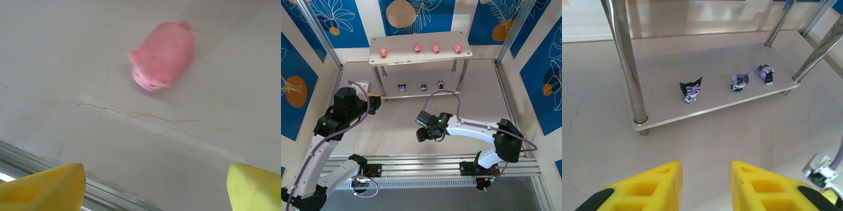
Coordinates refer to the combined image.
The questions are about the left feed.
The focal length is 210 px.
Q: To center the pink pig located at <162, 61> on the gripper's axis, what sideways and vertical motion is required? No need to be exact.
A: 0cm to the right, 4cm up
